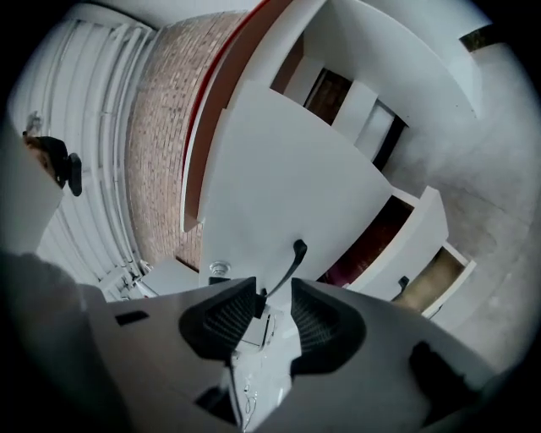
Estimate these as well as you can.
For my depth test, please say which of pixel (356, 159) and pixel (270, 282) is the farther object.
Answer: pixel (270, 282)
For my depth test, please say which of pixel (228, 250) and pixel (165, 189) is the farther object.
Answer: pixel (165, 189)
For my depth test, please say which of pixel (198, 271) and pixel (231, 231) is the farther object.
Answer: pixel (198, 271)
